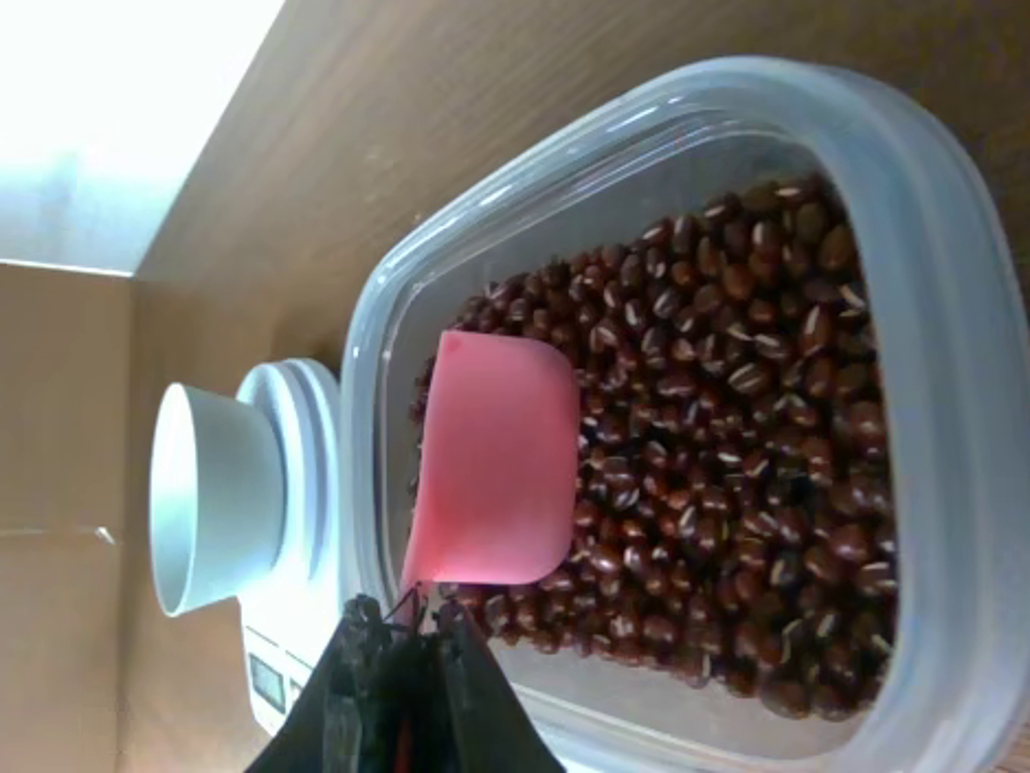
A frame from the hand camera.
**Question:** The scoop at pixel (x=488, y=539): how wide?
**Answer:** roughly 0.9 in

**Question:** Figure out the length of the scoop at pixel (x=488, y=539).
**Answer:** roughly 1.5 in

